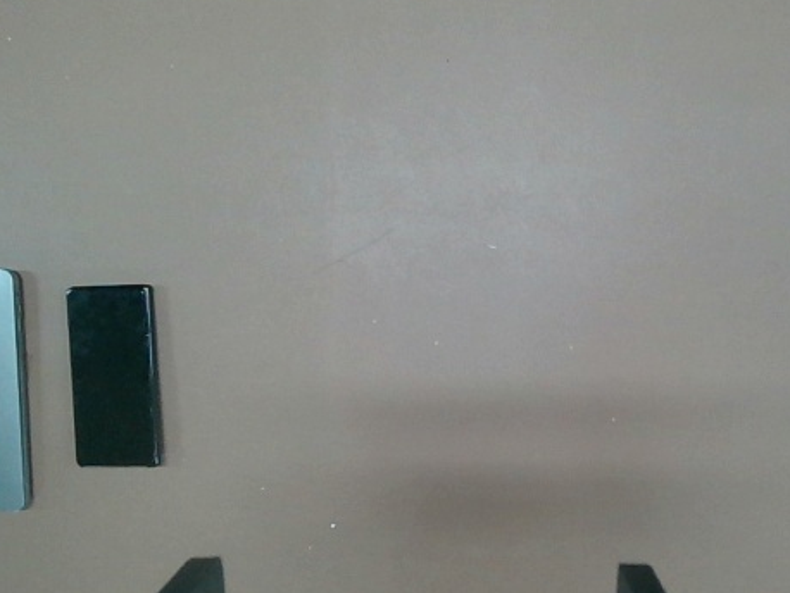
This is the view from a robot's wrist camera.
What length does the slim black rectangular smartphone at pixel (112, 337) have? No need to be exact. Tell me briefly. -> Roughly 153 millimeters at its longest.
